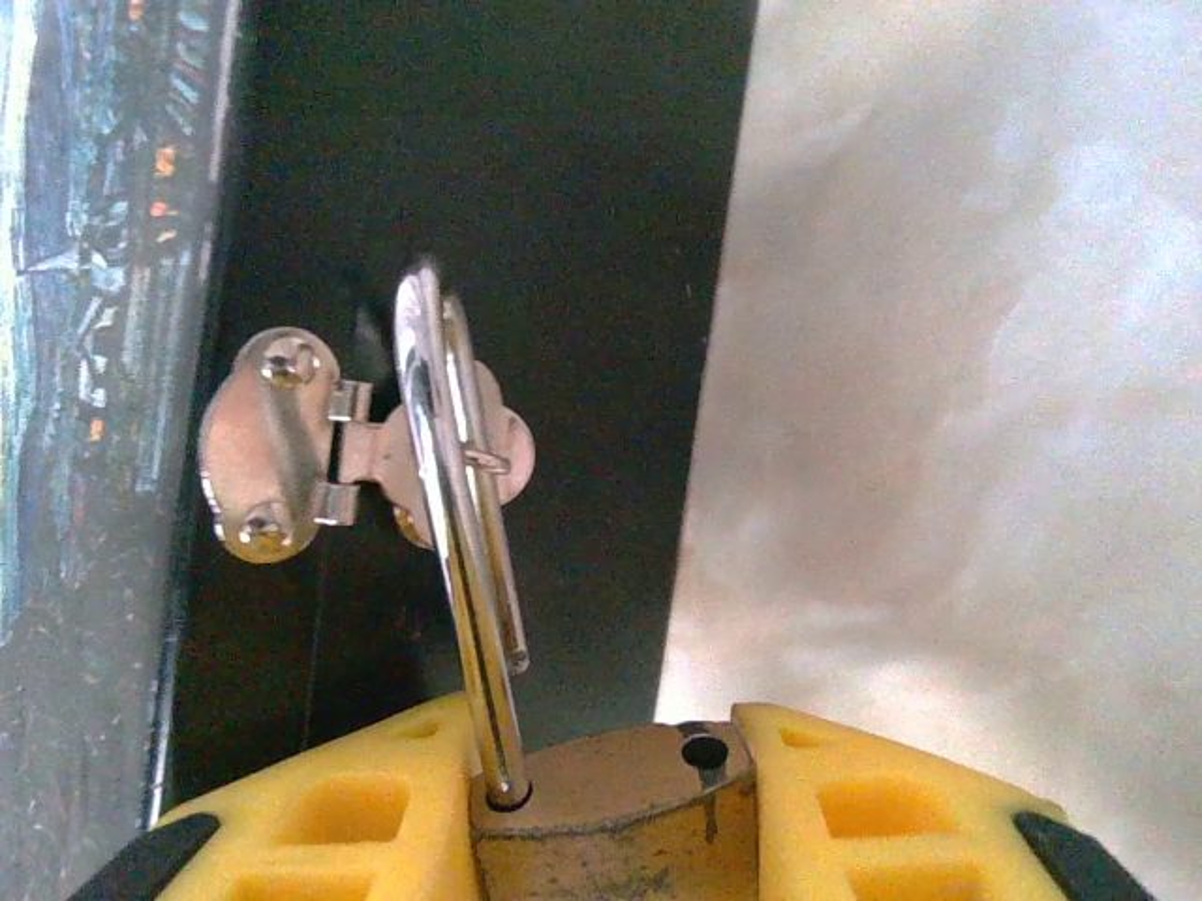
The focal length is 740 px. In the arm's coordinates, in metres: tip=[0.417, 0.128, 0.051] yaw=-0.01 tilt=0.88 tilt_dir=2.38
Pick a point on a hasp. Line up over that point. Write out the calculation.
Hasp: at (310, 460)
Where the gripper would land: (606, 737)
Gap right in the picture ≈ -0.007 m
Gap up in the picture ≈ 0.033 m
Picture right, in the arm's axes = (cos(yaw), sin(yaw)) = (cos(-0.01), sin(-0.01)) = (1.000, -0.010)
Picture up, in the arm's axes = (-sin(yaw), cos(yaw)) = (0.010, 1.000)
Move = gap right * picture right + gap up * picture up = -0.007 * (1.000, -0.010) + 0.033 * (0.010, 1.000) = (-0.007, 0.033) m
Target = tip + move = (0.417, 0.128) + (-0.007, 0.033) = (0.410, 0.161) m
Length of the move = sqrt((-0.007)^2 + 0.033^2) = 0.034 m
Lined up to begin with (within 0.02 m)? 0.034 >= 0.02, so no
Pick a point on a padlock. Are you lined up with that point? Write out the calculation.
Padlock: at (598, 826)
Where the gripper would land: (606, 737)
Gap right in the picture ≈ 0.015 m
Gap up in the picture ≈ -0.002 m
Picture right, in the arm's axes = (cos(yaw), sin(yaw)) = (cos(-0.01), sin(-0.01)) = (1.000, -0.010)
Picture up, in the arm's axes = (-sin(yaw), cos(yaw)) = (0.010, 1.000)
Move = gap right * picture right + gap up * picture up = 0.015 * (1.000, -0.010) + (-0.002) * (0.010, 1.000) = (0.015, -0.002) m
Target = tip + move = (0.417, 0.128) + (0.015, -0.002) = (0.432, 0.126) m
Length of the move = sqrt(0.015^2 + (-0.002)^2) = 0.015 m
Lined up (within 0.02 m)? 0.015 < 0.02, so yes
